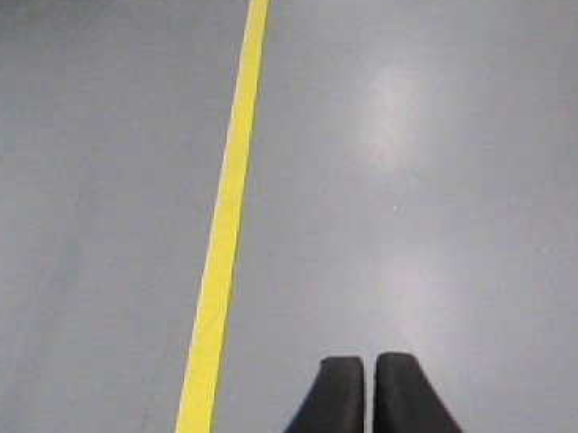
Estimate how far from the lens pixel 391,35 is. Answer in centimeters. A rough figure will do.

233 cm

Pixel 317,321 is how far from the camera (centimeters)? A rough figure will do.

146 cm

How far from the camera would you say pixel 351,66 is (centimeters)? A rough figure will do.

217 cm

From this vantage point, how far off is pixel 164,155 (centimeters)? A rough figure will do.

182 cm

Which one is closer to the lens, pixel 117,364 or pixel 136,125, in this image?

Pixel 117,364

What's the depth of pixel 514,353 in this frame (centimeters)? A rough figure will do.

142 cm

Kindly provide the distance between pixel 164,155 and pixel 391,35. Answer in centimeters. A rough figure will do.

88 cm

